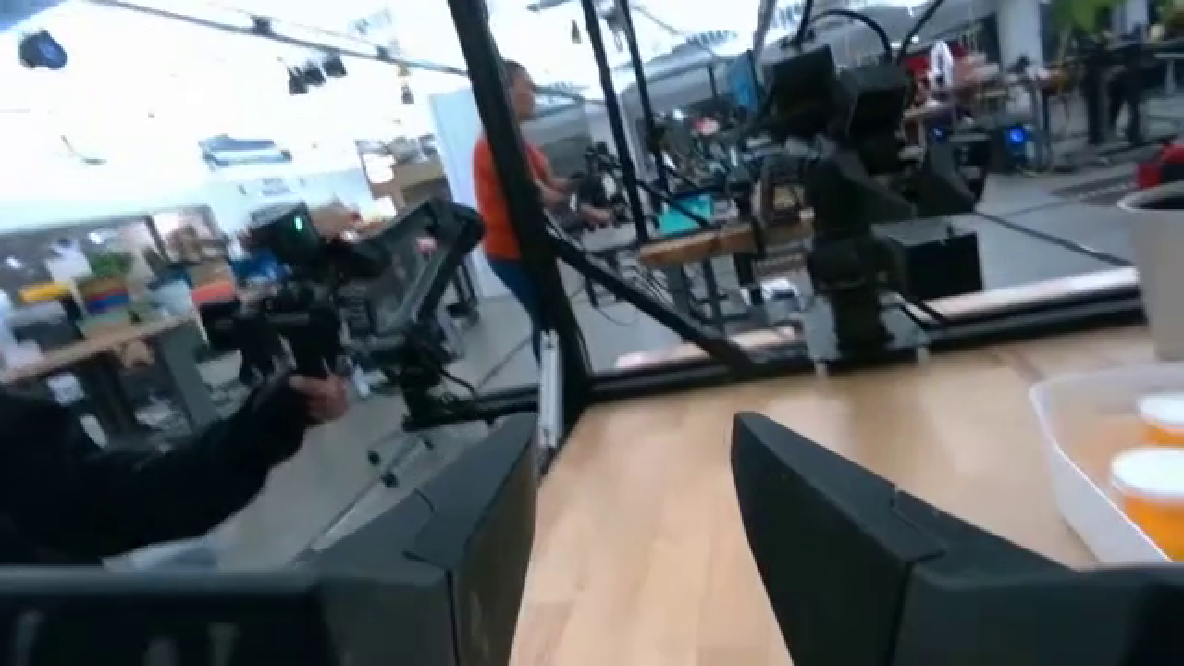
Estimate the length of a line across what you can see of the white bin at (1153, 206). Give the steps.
Physical span ≈ 13.2 cm
Opposite edges: (1150, 189), (1150, 335)
Apparent span = 335 − 189 = 146 px
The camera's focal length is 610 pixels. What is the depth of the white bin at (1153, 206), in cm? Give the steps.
Depth = focal length × physical span ÷ apparent span = 610 × 13.2 ÷ 146 = 55.2 cm
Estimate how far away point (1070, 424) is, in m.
0.387
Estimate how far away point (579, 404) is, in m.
0.789
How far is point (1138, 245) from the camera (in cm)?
52.3
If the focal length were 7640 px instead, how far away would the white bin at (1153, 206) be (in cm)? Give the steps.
Depth = focal length × physical span ÷ apparent span = 7640 × 13.2 ÷ 146 = 690.7 cm
